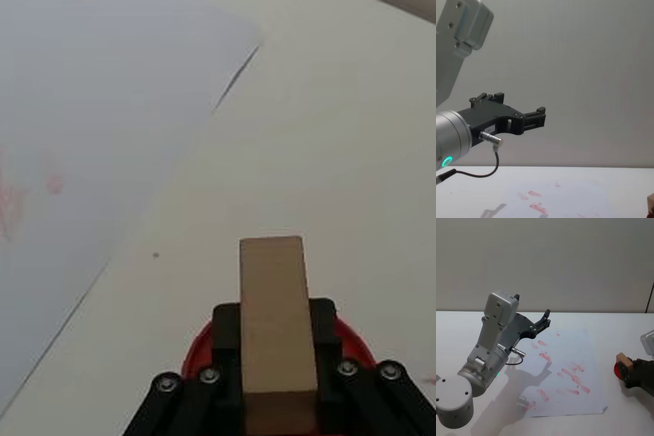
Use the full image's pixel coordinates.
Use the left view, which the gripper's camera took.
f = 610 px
In this picture, how far from the camera is the surface at 67,124, in meters?

0.252 m

I need to know which of the stamp at 275,326 and the surface at 123,23 is farther from the camera.

the surface at 123,23

Find the depth of the surface at 177,37. (Unit: meters)

0.292 m

